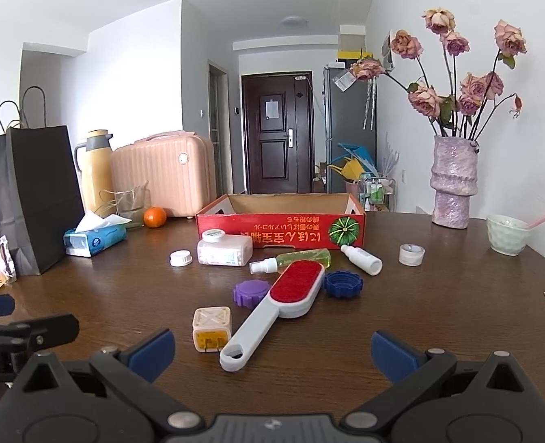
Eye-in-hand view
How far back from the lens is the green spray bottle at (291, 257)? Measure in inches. The green spray bottle at (291, 257) appears at a camera distance of 18.5in.
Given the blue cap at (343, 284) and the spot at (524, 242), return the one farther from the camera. Of the blue cap at (343, 284) and the spot at (524, 242), the camera is farther from the spot at (524, 242).
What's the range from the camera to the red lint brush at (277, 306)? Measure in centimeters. Measured from the camera, the red lint brush at (277, 306) is 34.4cm away.
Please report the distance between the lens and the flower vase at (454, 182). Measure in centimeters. The flower vase at (454, 182) appears at a camera distance of 66.7cm.
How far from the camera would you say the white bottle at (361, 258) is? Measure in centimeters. The estimated depth of the white bottle at (361, 258) from the camera is 47.0cm.
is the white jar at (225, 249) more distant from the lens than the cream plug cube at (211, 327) Yes.
